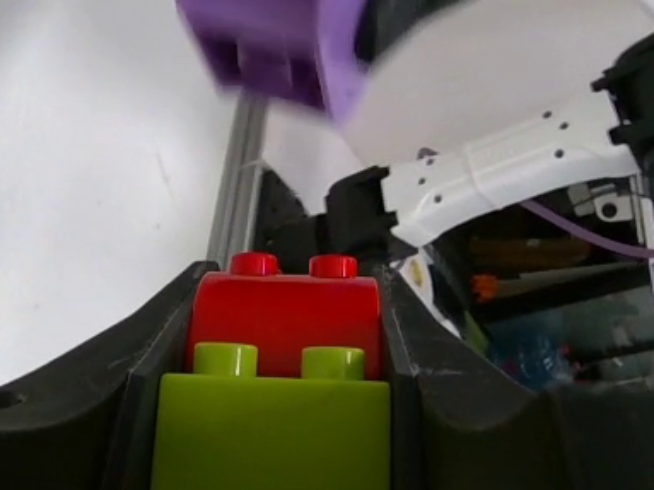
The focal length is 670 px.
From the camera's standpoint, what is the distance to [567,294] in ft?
13.954

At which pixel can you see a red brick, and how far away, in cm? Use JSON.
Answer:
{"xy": [284, 323], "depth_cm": 11.1}

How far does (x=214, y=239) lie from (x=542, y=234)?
3910mm

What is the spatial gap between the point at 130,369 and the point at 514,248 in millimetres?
4331

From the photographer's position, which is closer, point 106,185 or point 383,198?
point 106,185

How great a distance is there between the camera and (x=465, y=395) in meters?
0.079

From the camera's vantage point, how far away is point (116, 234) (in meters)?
0.486

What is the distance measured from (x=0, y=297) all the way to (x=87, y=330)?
67mm

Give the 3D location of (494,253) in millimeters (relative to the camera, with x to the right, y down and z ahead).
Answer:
(1060, 50, 4306)

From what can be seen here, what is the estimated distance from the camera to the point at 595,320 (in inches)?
171.13

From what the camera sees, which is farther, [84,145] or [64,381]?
[84,145]

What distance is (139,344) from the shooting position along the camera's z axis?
9.7 centimetres

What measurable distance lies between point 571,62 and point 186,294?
781 millimetres

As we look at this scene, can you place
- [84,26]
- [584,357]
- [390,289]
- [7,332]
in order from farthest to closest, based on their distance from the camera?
1. [584,357]
2. [84,26]
3. [7,332]
4. [390,289]

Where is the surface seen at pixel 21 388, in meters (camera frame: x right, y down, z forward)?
(-0.037, 0.017, 0.080)

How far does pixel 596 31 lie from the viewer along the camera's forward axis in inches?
29.93

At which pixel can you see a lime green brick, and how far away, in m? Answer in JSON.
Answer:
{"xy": [270, 448], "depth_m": 0.090}

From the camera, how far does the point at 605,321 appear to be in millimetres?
4341

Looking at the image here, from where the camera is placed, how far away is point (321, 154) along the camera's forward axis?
2.791ft
